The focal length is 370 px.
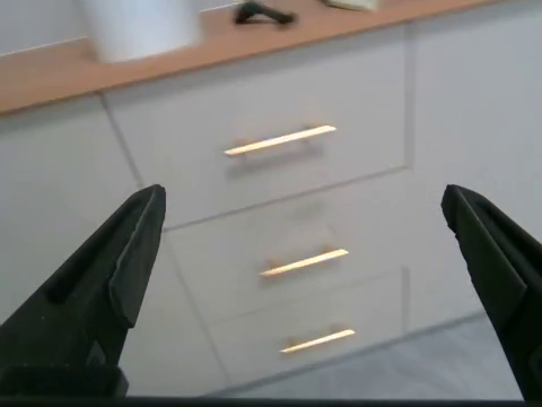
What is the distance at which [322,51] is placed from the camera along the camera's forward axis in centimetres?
46.9

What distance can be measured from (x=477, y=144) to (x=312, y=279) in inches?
14.65

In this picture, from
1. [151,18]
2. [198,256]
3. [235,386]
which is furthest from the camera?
[235,386]

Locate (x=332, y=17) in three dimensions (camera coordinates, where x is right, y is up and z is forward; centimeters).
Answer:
(7.9, 23.8, 47.0)

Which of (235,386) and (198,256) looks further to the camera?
(235,386)

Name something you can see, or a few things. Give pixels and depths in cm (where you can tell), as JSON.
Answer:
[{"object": "drawers", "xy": [281, 143], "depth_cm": 50.6}, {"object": "white container", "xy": [134, 23], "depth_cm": 42.7}, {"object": "black utensil", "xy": [259, 8]}]

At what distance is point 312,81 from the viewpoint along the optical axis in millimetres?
490

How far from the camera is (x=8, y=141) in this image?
1.479 ft

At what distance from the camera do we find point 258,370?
835mm

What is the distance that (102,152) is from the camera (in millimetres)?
483

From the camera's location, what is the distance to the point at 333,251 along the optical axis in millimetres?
671

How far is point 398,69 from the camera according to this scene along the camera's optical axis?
50.5cm

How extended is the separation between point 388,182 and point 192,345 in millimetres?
488

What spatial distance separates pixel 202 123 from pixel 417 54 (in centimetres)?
30.6

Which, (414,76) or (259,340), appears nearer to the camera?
(414,76)

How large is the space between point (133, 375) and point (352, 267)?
1.603 ft

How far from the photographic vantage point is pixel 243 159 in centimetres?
53.3

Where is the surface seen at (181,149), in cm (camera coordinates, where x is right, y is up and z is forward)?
(-12.1, 7.3, 50.5)
